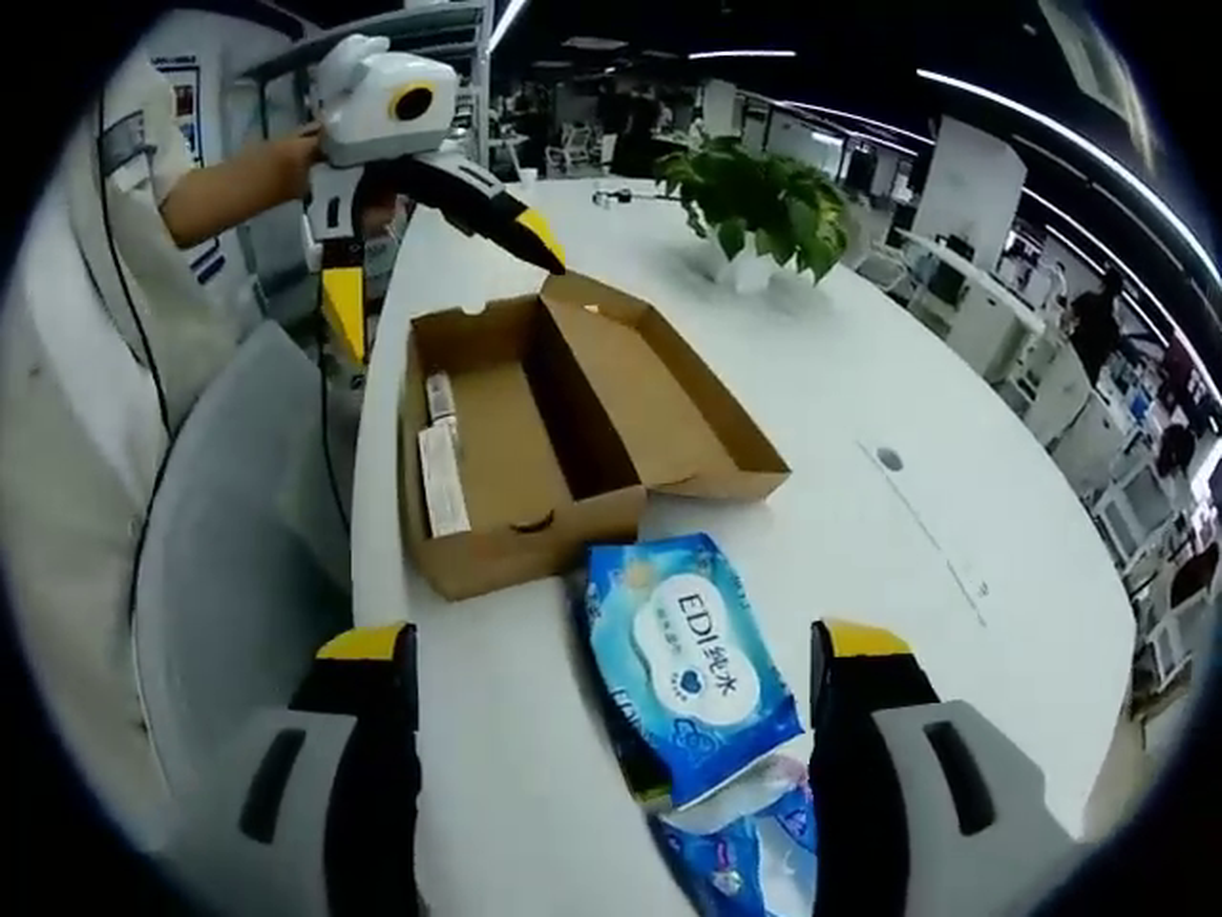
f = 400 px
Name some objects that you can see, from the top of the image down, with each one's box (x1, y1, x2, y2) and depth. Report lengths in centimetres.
- green potted plant: [655, 138, 848, 292]; 53.8 cm
- brown cardboard box: [401, 273, 789, 598]; 35.7 cm
- small white box: [426, 373, 456, 424]; 39.1 cm
- small white box: [418, 424, 470, 537]; 27.1 cm
- blue wet wipes pack: [584, 535, 802, 808]; 23.2 cm

